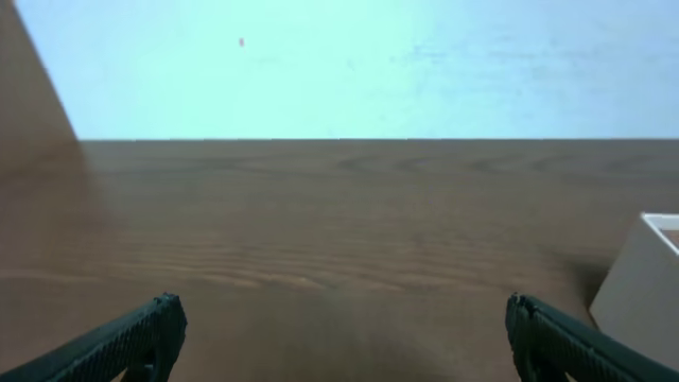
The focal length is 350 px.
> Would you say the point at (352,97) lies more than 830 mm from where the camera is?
no
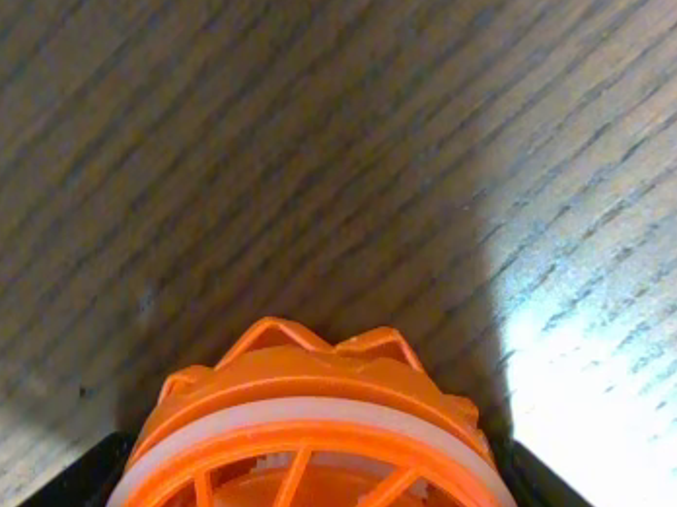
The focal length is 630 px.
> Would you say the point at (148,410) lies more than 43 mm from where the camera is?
yes
